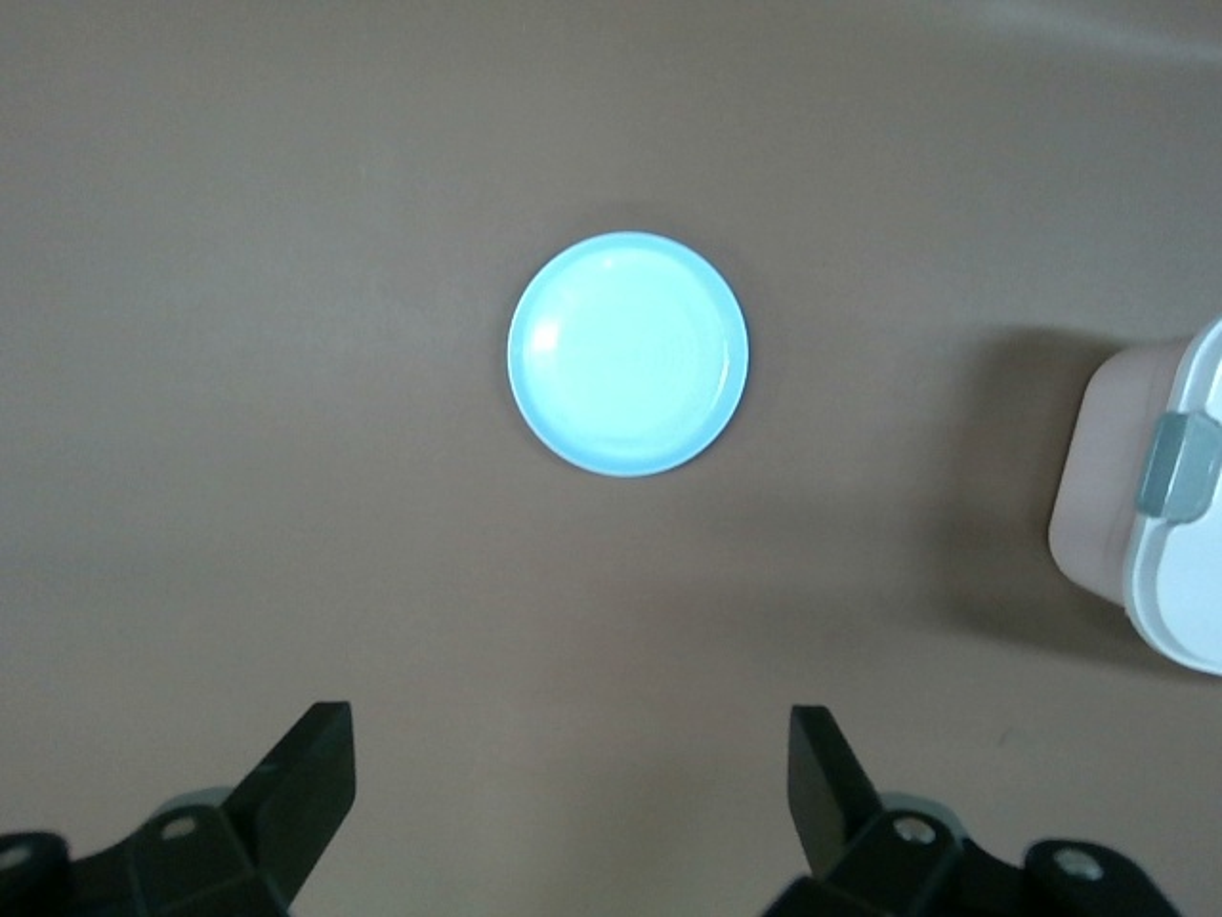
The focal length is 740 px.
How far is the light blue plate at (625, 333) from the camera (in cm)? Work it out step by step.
Real size ~ 18.5 cm
Edge pixels: (628, 234), (628, 474)
Size in the image = 474 - 234 = 240 px
Distance = focal length * real size / size in the image = 740 * 18.5 / 240 = 57.0 cm
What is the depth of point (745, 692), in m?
0.613
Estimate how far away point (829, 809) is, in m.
0.121
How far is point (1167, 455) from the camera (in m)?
0.442
